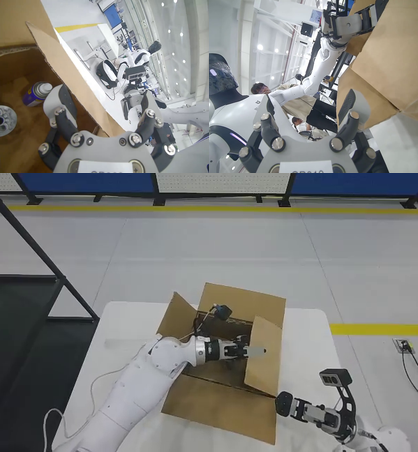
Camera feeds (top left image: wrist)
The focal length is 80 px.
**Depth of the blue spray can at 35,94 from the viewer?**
Around 15.7 cm

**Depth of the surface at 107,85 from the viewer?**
Around 200.2 cm

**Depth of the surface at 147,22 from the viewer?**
Around 548.5 cm

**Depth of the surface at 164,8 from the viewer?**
Around 463.3 cm

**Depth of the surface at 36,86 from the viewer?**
Around 15.9 cm

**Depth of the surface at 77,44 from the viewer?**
Around 166.6 cm

